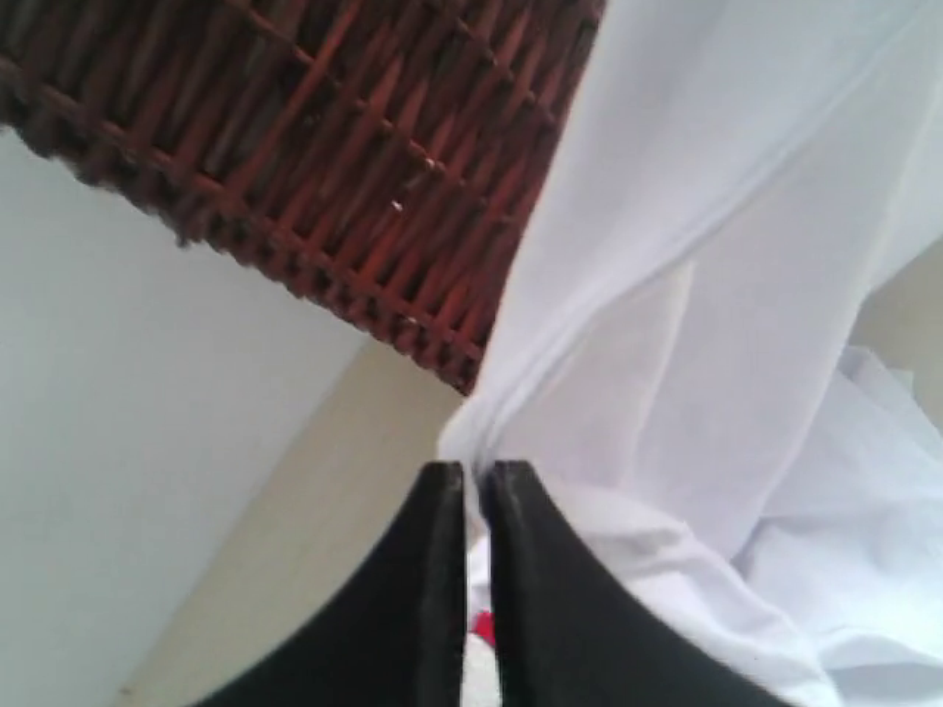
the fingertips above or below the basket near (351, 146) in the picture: below
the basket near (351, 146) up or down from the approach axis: up
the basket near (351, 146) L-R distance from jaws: 4.2 cm to the left
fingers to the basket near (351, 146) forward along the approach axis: 15.5 cm
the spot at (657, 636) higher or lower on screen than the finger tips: lower
